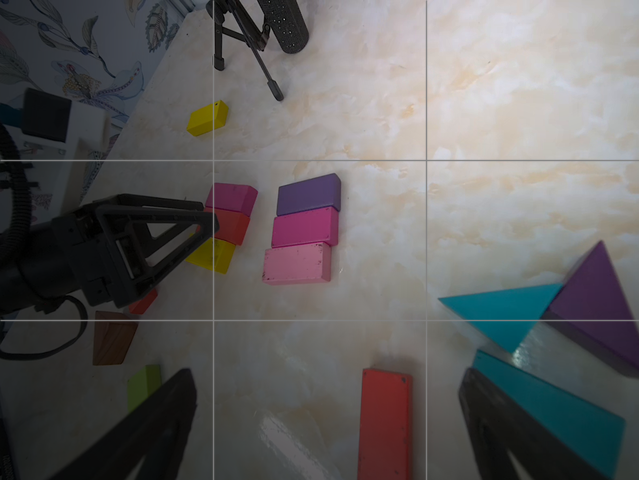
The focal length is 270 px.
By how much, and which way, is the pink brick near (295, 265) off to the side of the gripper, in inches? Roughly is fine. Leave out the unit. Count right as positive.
-1

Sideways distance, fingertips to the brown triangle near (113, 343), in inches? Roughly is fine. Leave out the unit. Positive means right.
-9

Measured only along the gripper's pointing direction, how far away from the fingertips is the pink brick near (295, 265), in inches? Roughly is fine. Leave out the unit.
5

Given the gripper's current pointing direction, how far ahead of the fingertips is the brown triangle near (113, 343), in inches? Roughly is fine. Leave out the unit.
6

